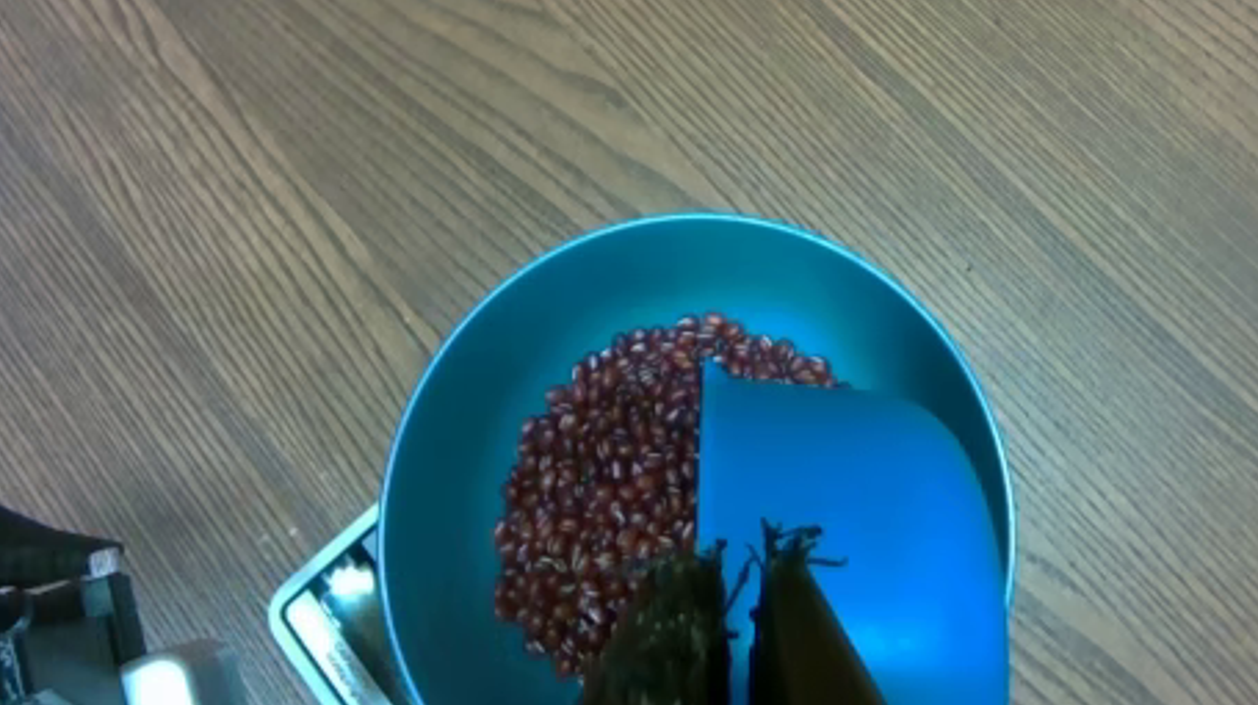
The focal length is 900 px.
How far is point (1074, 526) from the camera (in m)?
0.334
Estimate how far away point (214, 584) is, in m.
0.328
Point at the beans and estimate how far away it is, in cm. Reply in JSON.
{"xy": [612, 465], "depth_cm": 28.7}
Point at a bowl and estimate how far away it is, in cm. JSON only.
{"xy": [438, 523], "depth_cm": 25.8}
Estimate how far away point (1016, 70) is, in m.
0.376
